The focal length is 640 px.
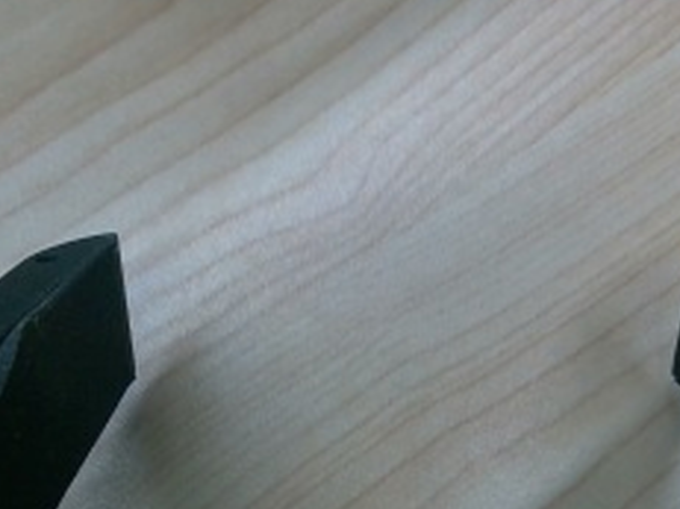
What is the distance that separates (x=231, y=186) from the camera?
0.122 m

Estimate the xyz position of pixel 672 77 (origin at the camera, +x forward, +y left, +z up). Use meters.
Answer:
(0.131, -0.069, 0.037)

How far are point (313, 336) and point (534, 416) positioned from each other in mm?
38

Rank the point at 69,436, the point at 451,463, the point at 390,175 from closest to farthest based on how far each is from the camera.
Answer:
the point at 69,436 < the point at 451,463 < the point at 390,175

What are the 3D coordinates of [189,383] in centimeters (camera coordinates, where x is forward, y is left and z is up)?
(10.5, 2.5, -2.1)

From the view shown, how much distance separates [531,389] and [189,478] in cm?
5.6

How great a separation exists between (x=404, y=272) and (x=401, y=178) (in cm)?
2.0

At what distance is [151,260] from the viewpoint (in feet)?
0.379

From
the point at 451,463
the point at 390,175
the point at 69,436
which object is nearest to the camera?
the point at 69,436

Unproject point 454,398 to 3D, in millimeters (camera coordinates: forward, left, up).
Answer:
(103, -19, -23)

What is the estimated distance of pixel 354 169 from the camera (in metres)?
0.123

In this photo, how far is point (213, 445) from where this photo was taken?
10.1cm

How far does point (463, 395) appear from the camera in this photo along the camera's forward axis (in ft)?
0.338

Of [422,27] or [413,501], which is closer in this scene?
[413,501]

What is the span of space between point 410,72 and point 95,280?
0.079 metres

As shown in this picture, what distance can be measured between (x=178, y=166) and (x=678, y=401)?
0.098 meters

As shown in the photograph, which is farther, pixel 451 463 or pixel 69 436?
pixel 451 463

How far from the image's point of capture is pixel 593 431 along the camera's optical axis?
0.328ft

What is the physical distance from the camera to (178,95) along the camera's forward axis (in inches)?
5.18

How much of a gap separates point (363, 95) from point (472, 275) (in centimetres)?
4.4

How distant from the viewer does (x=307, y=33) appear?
5.44 inches

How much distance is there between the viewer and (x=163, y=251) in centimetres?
11.6

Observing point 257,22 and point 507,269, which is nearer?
point 507,269
